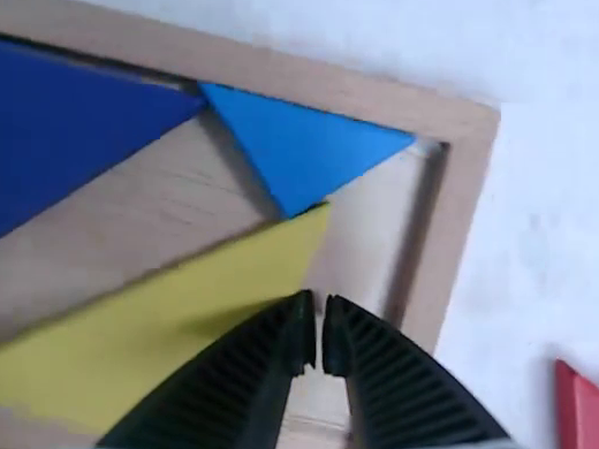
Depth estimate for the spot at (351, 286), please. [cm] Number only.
12.9
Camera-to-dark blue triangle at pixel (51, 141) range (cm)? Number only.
11.7
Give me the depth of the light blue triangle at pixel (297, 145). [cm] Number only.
11.8
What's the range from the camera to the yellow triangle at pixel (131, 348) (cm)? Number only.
12.8
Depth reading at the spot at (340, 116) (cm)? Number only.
11.8
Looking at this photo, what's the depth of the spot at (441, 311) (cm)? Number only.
12.6
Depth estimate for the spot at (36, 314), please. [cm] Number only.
12.9
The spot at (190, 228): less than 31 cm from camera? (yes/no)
yes
